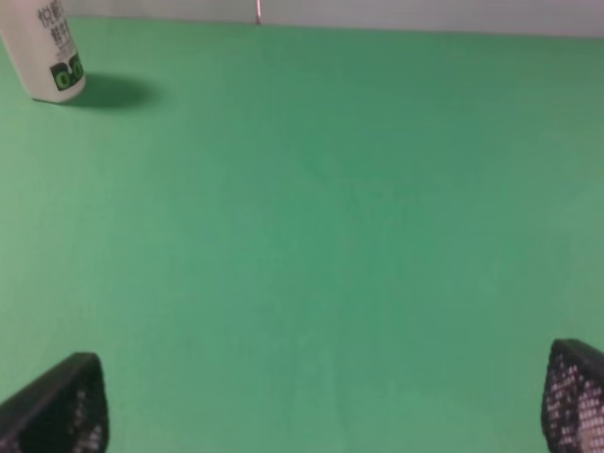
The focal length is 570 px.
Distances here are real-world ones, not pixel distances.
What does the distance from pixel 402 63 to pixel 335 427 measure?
399mm

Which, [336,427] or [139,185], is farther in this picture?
[139,185]

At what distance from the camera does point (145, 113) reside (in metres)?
0.546

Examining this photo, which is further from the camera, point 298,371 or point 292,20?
point 292,20

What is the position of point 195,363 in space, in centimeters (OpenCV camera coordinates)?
(-7.2, 9.0, 38.2)

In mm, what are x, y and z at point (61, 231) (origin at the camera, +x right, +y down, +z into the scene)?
(-188, 3, 451)

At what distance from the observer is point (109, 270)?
429 millimetres

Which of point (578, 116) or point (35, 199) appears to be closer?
point (35, 199)

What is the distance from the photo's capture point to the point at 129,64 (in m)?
0.594

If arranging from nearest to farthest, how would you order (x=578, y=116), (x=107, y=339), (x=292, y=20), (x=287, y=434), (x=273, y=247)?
(x=287, y=434)
(x=107, y=339)
(x=273, y=247)
(x=578, y=116)
(x=292, y=20)

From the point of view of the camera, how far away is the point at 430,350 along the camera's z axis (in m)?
0.393

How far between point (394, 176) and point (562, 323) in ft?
0.585

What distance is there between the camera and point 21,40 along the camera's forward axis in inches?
19.70

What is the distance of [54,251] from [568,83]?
0.514m

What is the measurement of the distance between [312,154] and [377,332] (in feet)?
0.611

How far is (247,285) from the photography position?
42.3cm

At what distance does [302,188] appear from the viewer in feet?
1.603

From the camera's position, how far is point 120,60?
1.960 feet

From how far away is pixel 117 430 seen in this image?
1.155ft

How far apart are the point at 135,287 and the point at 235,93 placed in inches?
9.34

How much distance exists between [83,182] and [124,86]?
0.133 metres

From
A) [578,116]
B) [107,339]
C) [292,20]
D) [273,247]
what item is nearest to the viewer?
[107,339]

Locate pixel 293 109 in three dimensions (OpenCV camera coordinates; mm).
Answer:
(-10, -115, 557)
